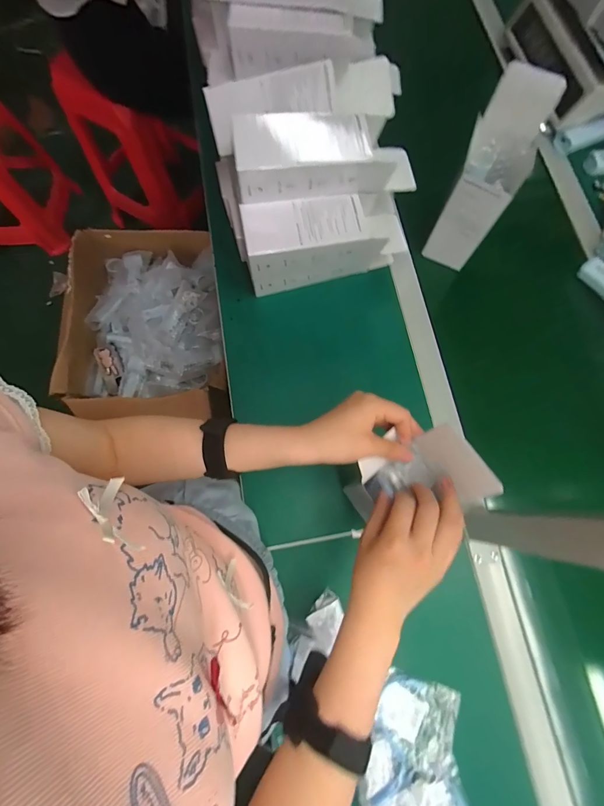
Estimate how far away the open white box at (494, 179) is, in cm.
50.8
